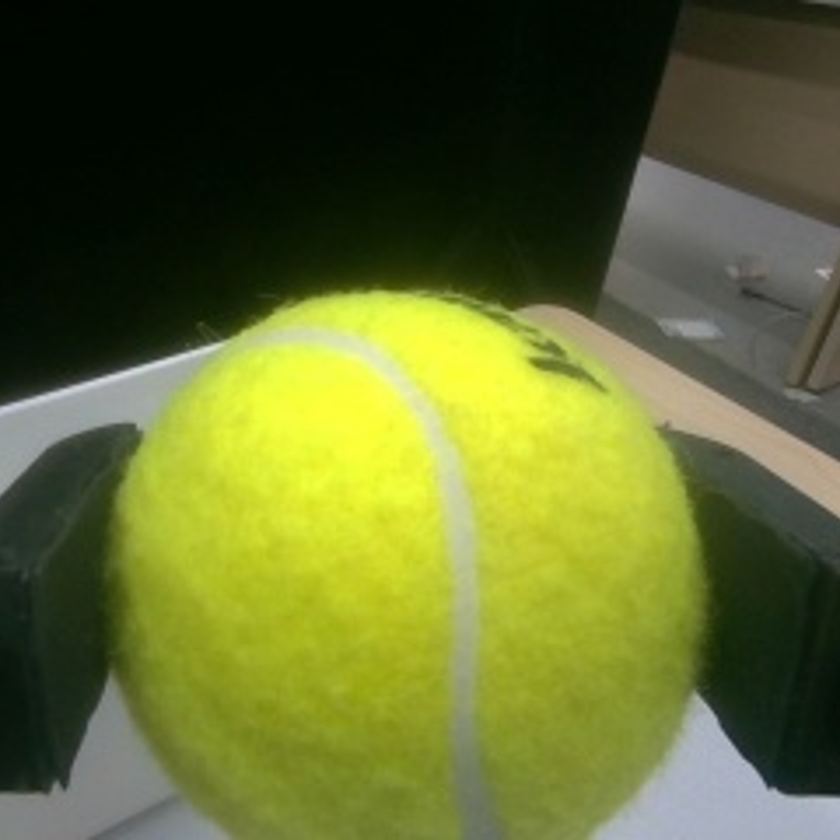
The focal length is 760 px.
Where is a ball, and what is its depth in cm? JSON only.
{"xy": [407, 582], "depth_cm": 6.7}
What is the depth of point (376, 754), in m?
0.069
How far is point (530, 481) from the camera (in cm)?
7.0
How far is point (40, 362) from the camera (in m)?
1.186
